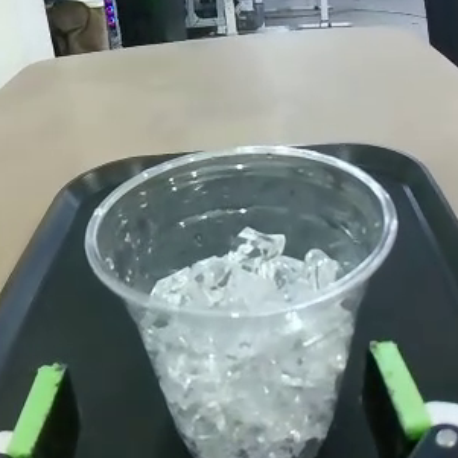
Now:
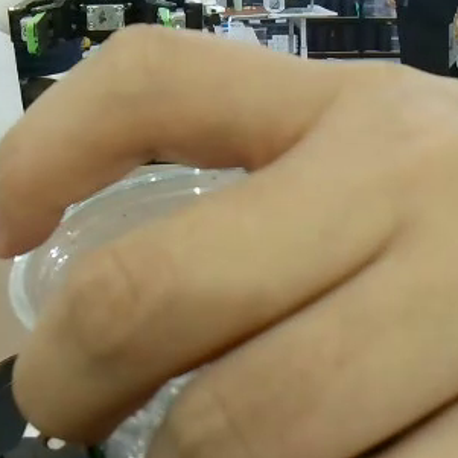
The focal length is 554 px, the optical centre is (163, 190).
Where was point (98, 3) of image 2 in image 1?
out of view
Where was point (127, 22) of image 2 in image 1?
out of view
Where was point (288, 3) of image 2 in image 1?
out of view
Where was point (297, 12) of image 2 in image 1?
out of view
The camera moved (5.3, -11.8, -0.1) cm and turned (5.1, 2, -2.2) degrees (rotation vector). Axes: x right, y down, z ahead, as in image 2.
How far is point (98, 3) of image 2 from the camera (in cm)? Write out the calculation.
Same point in image 1: out of view, so can't triangulate
Depth ≈ 44.2 cm
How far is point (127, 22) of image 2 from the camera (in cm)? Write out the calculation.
Same point in image 1: out of view, so can't triangulate
Depth ≈ 44.6 cm
